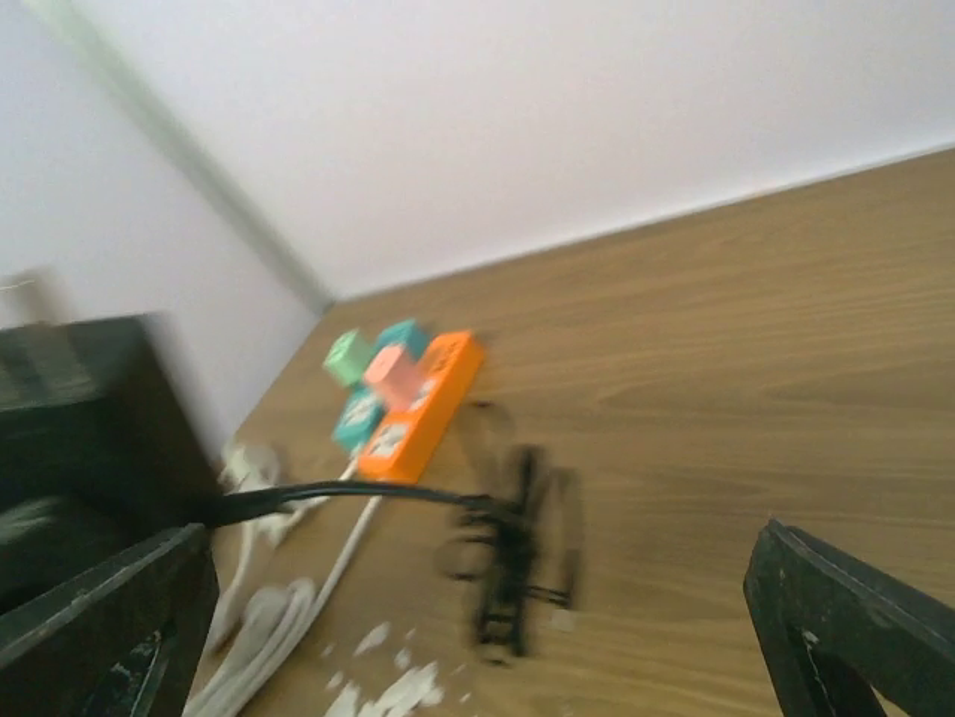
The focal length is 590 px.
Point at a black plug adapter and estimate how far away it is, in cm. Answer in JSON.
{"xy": [94, 424], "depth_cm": 9.1}
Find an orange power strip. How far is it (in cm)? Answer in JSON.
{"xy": [406, 439], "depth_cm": 48.8}
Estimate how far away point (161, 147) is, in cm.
78.0
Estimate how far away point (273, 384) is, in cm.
81.2
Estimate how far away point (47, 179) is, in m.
0.68
